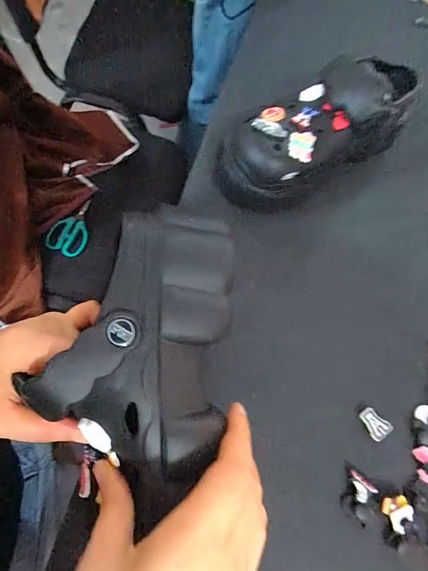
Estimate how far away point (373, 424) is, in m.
0.290
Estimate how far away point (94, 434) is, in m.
0.181
